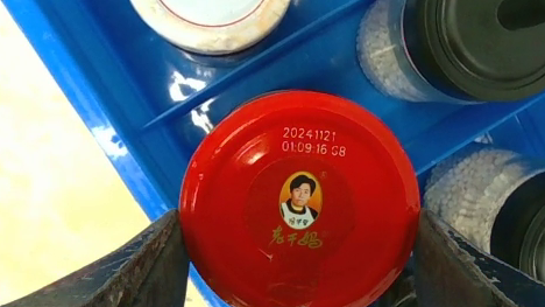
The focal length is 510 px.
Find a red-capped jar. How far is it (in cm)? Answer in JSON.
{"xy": [302, 199], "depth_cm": 13.4}
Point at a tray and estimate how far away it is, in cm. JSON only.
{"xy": [151, 99], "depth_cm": 26.7}
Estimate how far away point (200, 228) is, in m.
0.13
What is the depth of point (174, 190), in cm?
21.4
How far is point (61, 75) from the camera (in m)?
0.19
